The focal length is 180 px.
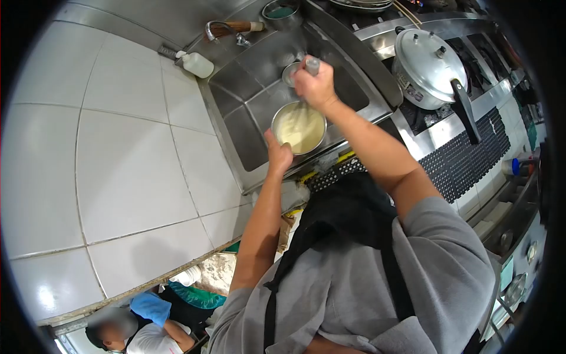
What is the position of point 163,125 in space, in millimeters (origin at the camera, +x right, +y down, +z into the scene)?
(-332, -175, 442)

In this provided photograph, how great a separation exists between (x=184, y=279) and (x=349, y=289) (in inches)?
25.55

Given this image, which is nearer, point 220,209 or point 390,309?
point 390,309

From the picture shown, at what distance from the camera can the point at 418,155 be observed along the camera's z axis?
0.468m

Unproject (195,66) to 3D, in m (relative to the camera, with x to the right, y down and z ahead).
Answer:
(-0.337, -0.496, 0.589)

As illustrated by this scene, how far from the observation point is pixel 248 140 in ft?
2.974

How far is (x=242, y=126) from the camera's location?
3.081 feet

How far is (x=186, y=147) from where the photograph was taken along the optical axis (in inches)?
19.67

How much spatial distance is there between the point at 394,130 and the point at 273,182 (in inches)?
17.70

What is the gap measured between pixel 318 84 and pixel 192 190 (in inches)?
15.64

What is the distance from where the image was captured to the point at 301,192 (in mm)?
1290

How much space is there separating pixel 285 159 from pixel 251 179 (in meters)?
0.243

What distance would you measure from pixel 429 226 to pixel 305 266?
0.196 meters

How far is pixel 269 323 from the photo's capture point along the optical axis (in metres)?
0.188

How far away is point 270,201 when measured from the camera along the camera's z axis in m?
0.461

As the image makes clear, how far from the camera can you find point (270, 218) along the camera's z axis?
447mm

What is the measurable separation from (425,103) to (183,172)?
0.749m

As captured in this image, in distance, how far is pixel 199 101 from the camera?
664 millimetres

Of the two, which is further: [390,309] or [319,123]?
[319,123]

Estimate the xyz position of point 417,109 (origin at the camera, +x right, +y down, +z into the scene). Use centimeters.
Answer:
(48.1, -25.6, 43.3)
